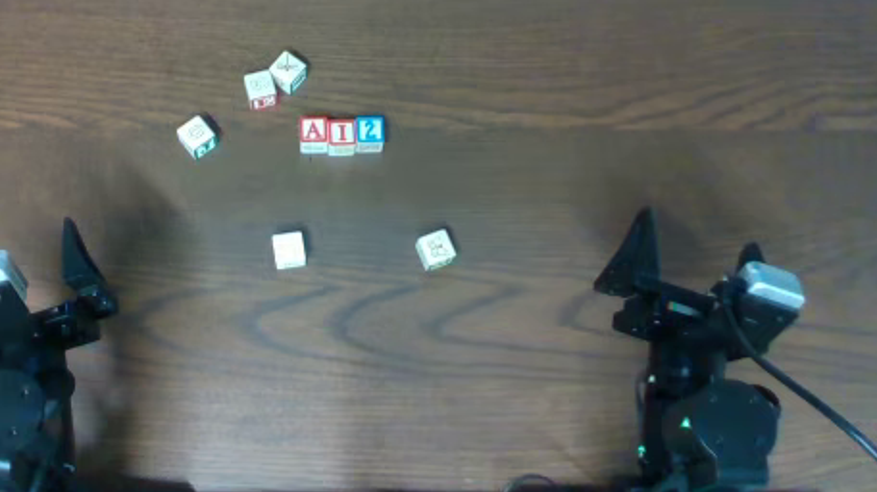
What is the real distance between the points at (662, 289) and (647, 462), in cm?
13.3
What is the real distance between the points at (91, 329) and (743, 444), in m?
0.48
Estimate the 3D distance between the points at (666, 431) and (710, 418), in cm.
5.2
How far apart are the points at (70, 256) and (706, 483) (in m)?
0.50
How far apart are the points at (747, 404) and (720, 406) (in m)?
0.02
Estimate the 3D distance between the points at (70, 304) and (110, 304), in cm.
5.0
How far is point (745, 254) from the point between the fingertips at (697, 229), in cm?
4.7
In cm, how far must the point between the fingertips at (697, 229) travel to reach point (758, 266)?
5.6
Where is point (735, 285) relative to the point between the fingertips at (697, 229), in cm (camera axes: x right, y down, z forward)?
3.4, 4.8, 0.3
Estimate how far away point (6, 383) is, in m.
0.59
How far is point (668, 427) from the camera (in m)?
0.63
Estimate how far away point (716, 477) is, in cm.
57.7
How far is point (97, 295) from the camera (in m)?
0.70
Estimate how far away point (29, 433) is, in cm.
57.0
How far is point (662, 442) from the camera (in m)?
0.66
